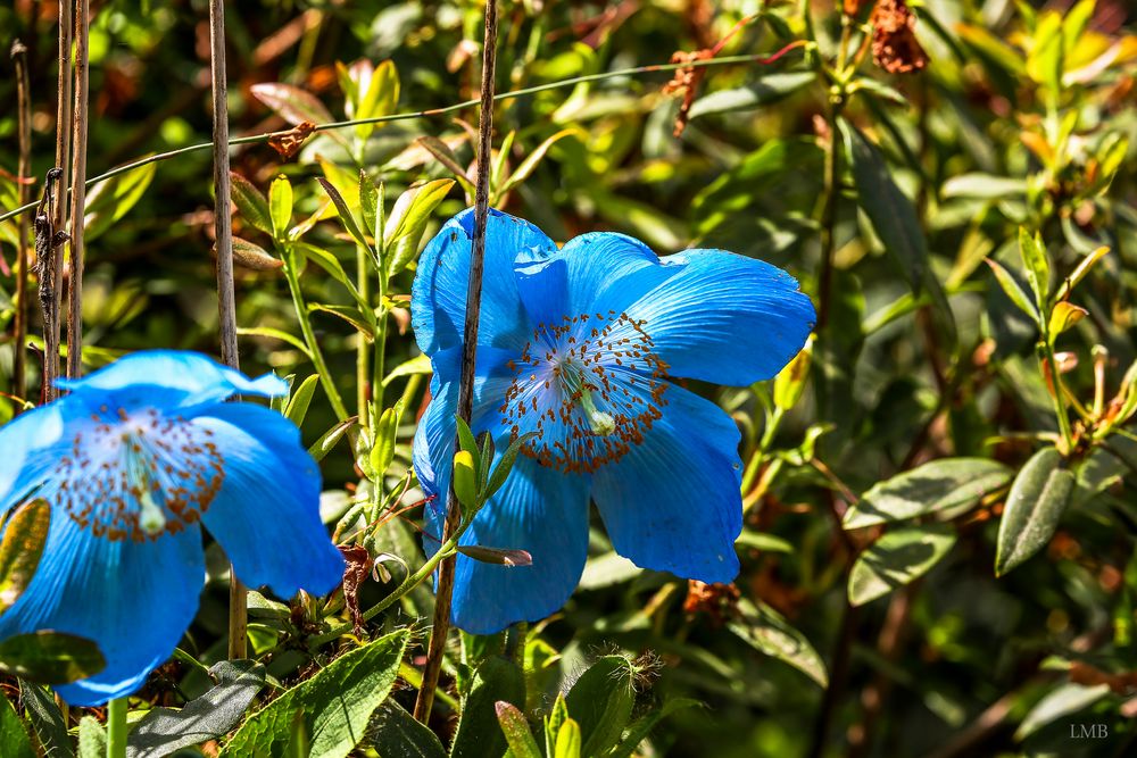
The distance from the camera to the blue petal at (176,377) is 14.7 inches.
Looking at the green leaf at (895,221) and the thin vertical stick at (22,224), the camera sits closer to the thin vertical stick.
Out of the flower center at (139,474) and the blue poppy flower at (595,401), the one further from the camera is the blue poppy flower.
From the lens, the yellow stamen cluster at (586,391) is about 18.6 inches away.
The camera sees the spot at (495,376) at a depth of 18.6 inches.
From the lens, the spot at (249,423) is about 15.4 inches away.
